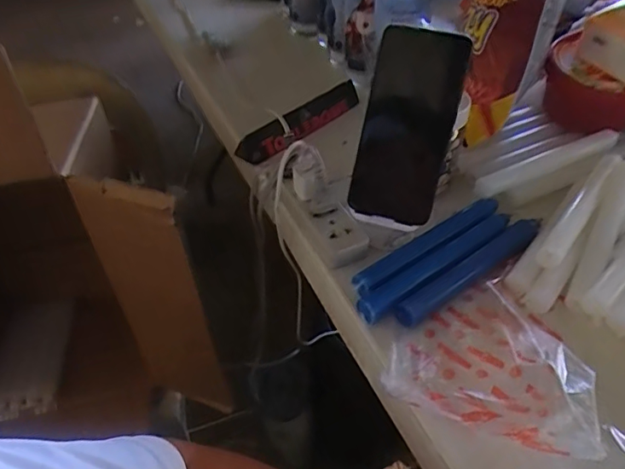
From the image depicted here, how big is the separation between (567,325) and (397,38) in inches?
11.60

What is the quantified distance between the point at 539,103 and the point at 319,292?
1.432ft

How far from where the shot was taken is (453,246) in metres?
0.495

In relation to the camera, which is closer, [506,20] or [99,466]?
[99,466]

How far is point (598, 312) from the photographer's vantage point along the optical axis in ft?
1.429

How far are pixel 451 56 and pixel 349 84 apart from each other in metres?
0.315

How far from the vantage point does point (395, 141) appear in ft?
1.527

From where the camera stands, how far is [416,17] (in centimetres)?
67.7

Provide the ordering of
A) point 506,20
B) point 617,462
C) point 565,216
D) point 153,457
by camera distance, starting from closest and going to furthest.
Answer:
1. point 153,457
2. point 617,462
3. point 565,216
4. point 506,20

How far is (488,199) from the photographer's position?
55.6 cm

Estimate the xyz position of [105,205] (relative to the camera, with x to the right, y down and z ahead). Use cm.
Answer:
(-21.7, -3.1, 53.3)

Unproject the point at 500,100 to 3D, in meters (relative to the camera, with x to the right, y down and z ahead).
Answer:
(0.218, -0.156, 0.592)

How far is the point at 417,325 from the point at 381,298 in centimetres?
3.9

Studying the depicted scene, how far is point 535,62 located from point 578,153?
0.116m

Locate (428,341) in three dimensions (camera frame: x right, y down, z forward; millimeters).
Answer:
(98, 90, 430)

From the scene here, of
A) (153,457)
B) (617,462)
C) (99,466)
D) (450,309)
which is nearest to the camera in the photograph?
(99,466)

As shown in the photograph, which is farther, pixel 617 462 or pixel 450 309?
pixel 450 309

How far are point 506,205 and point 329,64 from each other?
48.2 centimetres

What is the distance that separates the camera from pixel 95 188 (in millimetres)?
506

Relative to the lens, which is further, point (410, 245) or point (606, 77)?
point (606, 77)

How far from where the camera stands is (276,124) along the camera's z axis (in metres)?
0.641

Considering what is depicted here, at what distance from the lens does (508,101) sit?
0.590 m

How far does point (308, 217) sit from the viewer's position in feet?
1.724
